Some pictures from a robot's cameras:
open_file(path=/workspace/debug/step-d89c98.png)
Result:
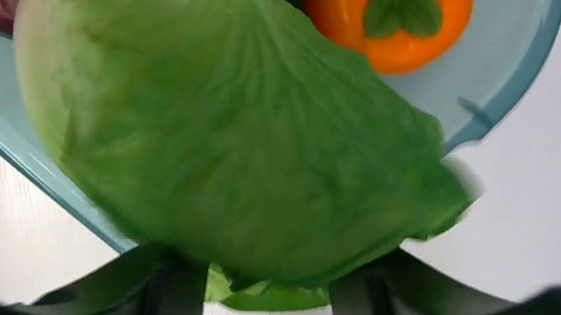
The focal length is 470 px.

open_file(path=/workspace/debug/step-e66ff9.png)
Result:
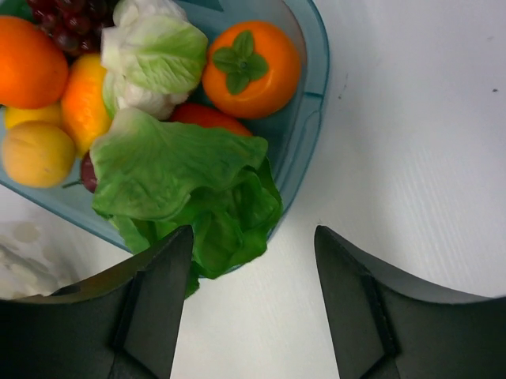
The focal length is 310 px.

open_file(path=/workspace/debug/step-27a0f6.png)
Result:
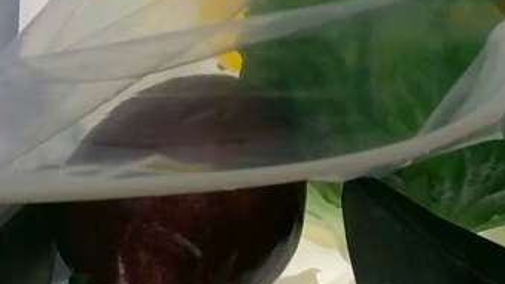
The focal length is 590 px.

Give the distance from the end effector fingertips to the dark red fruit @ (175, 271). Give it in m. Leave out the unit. 0.039
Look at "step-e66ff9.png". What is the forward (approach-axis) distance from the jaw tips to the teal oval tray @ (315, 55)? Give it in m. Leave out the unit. 0.131
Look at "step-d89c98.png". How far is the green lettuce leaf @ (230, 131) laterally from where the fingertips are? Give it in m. left 0.007
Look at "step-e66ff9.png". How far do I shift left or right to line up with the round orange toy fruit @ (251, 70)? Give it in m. left 0.001
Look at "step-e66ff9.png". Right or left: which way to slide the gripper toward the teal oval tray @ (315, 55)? right
